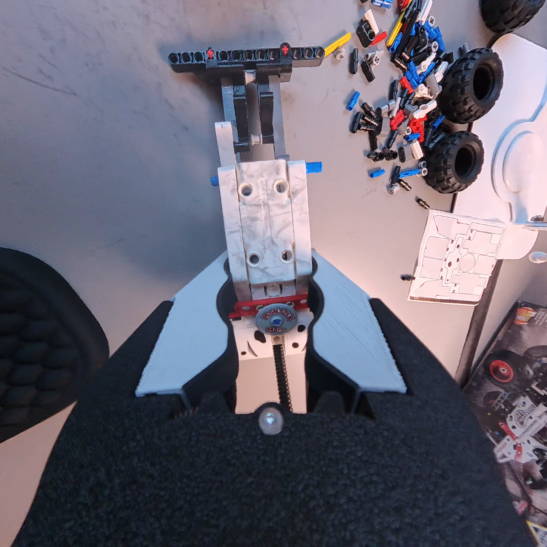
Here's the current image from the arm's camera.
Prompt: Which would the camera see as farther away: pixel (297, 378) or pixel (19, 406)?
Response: Pixel (297, 378)

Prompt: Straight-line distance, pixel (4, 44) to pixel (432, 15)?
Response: 312 mm

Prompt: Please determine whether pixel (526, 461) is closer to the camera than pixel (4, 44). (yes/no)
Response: No

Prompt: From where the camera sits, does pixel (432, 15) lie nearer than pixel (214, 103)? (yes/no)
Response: No

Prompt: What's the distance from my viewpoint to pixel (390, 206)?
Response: 236 mm

